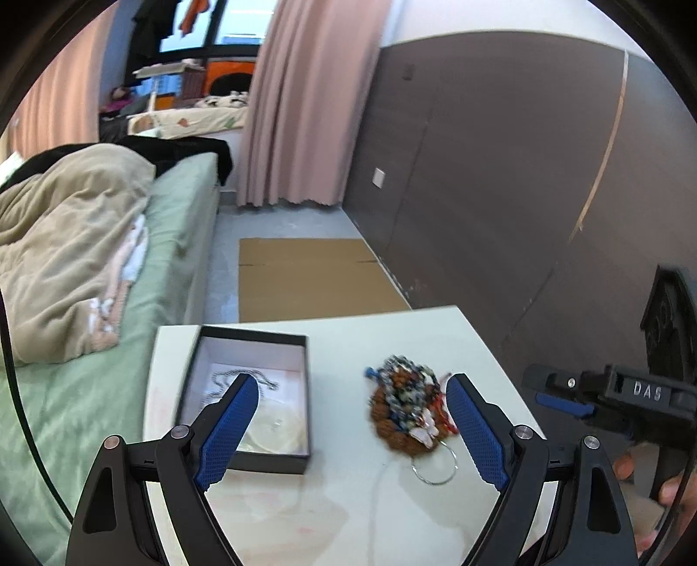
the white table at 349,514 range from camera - 18 centimetres
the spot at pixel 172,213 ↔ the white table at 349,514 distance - 65 centimetres
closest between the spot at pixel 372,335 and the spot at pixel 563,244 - the spot at pixel 372,335
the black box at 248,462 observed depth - 16 centimetres
